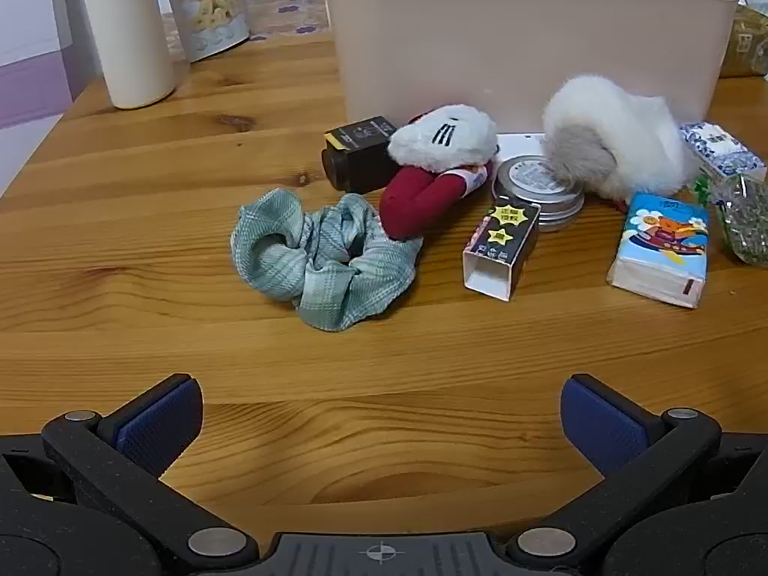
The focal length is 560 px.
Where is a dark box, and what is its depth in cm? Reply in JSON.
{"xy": [358, 153], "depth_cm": 31.9}
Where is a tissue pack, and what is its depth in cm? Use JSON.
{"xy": [662, 250], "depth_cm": 25.1}
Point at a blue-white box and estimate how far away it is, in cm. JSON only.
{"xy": [725, 149], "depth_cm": 32.5}
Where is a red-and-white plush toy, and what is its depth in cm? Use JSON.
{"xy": [437, 168], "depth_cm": 29.1}
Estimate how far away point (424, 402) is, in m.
0.222
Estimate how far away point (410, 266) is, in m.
0.262
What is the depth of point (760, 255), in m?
0.261
